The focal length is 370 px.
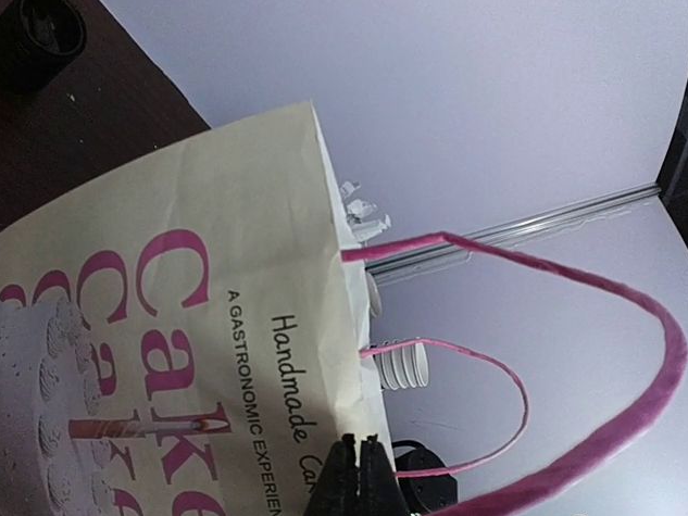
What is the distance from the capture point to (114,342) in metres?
0.108

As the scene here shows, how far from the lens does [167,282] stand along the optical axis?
10.9 centimetres

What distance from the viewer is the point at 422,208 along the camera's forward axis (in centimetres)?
80.6

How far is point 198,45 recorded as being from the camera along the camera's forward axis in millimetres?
450

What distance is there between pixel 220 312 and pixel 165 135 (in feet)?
1.464

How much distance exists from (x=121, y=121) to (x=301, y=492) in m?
0.451

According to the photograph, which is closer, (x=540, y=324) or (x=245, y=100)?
(x=245, y=100)

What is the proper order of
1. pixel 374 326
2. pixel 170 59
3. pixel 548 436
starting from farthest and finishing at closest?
pixel 374 326
pixel 548 436
pixel 170 59

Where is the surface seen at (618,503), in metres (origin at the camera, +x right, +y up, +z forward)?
(0.562, -0.501, 0.480)

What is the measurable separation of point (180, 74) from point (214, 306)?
1.731ft

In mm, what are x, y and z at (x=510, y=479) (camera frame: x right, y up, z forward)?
(342, -458, 606)

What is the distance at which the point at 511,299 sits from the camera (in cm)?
80.6

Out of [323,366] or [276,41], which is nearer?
[323,366]

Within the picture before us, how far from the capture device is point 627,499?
47.5 cm

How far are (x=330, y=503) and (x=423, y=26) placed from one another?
578 millimetres

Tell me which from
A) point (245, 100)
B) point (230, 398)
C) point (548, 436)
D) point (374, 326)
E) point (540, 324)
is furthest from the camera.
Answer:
point (374, 326)

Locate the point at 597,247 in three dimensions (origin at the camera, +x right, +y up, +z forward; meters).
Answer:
(0.636, 0.032, 0.768)

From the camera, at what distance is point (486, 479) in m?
0.625

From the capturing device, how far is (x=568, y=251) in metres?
0.798

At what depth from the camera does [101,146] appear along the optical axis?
0.337 meters

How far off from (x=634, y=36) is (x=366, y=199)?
0.645 m

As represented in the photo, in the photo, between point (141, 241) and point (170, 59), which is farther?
point (170, 59)

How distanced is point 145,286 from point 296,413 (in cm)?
6.5
